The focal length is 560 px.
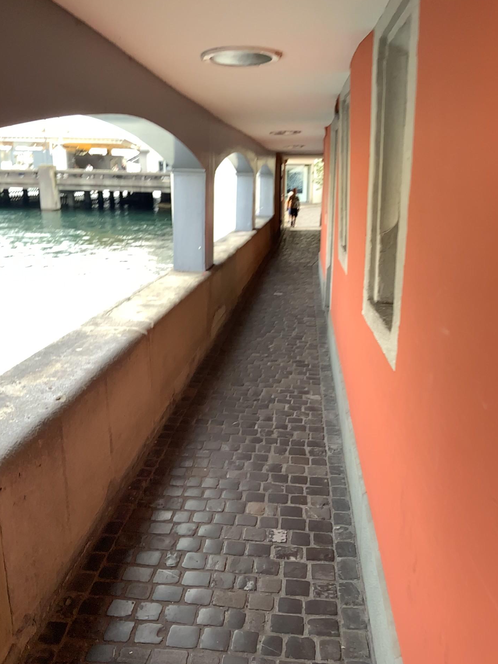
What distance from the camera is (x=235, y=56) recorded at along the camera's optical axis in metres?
2.65

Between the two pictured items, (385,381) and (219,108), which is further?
(219,108)

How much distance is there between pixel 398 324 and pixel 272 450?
1.64 meters

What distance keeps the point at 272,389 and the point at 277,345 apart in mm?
988

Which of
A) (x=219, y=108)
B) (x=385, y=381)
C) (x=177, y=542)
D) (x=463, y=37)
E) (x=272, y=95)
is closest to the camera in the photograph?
(x=463, y=37)

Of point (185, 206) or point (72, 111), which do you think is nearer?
point (72, 111)

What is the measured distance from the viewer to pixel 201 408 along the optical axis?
3.68m

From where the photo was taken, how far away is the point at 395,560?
160 centimetres

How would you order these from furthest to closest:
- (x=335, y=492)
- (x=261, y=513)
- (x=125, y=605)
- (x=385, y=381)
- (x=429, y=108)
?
(x=335, y=492), (x=261, y=513), (x=125, y=605), (x=385, y=381), (x=429, y=108)

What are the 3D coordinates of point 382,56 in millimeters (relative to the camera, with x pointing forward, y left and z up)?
(2166, -517, 1068)

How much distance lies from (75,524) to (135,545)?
300 millimetres

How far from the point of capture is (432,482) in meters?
1.18

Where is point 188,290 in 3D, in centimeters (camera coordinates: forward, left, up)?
(414, 45, 31)

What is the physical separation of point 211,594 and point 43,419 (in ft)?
2.88

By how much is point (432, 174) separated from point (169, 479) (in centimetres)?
206

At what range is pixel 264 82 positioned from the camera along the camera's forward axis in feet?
11.1

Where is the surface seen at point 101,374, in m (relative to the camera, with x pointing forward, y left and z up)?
(2.42, 0.64, -0.18)

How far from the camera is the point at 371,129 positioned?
235cm

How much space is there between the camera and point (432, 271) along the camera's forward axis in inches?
48.7

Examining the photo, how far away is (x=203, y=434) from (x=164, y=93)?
1.97m

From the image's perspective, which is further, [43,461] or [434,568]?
[43,461]

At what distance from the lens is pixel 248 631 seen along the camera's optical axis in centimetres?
190

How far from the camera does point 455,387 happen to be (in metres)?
1.03
